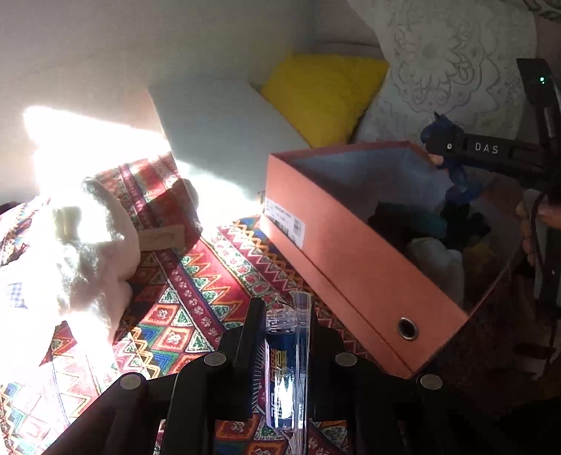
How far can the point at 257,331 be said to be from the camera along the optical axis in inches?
3.32

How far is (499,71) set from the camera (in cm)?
38.8

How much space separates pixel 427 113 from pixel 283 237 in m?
0.498

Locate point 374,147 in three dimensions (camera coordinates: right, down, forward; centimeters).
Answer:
(16.5, -14.2, 46.1)

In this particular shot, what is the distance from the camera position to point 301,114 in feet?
2.188

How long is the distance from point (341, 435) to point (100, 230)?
1.020 ft

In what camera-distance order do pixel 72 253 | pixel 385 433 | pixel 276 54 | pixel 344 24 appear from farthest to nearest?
pixel 276 54, pixel 344 24, pixel 72 253, pixel 385 433

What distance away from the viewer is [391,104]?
25.77 inches

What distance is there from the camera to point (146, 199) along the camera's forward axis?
47.8 cm

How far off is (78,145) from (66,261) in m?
0.559

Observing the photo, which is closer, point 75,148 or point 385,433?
point 385,433

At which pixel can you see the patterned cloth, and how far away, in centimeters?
(180, 315), 29.7 centimeters

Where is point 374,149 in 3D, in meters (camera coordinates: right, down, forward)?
(0.166, -0.139, 0.462)

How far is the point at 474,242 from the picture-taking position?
360mm

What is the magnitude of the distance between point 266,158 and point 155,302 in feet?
1.171

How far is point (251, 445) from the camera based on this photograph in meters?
0.188

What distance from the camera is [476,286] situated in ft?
1.079

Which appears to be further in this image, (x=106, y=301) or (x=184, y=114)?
(x=184, y=114)
